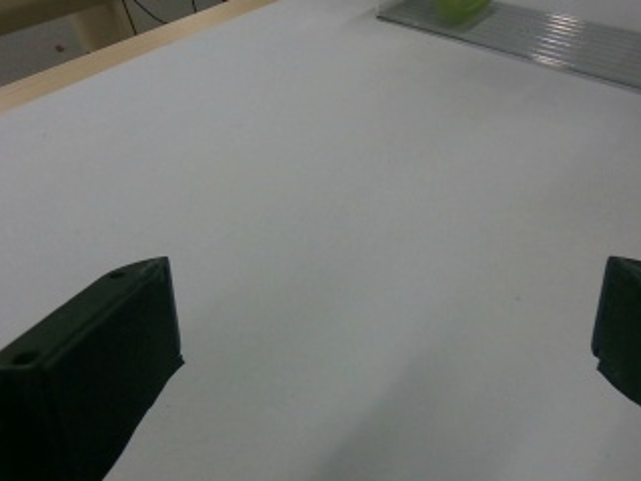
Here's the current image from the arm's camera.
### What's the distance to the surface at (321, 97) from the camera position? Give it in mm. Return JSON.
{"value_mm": 317}

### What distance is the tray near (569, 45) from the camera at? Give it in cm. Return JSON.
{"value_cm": 33.9}

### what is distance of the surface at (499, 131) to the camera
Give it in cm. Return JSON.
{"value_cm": 27.5}

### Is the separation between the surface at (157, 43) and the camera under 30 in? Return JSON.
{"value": true}

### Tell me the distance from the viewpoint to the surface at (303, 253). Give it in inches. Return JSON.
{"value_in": 8.6}

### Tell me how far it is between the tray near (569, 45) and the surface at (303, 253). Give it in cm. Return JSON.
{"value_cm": 29.5}

